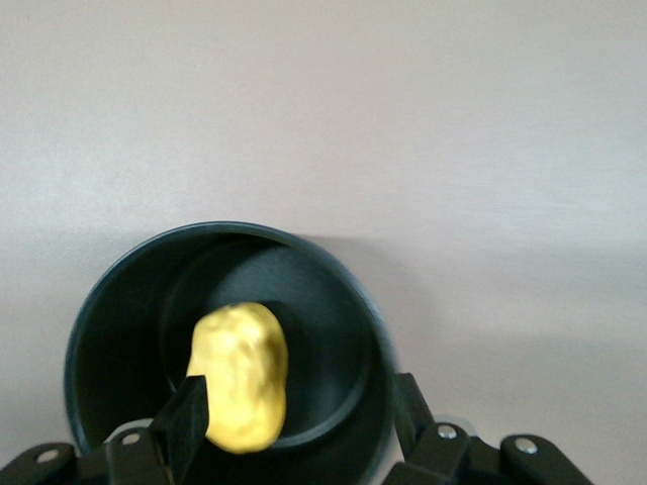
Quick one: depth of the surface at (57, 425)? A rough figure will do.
about 0.30 meters
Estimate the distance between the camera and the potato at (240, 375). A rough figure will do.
about 0.23 meters
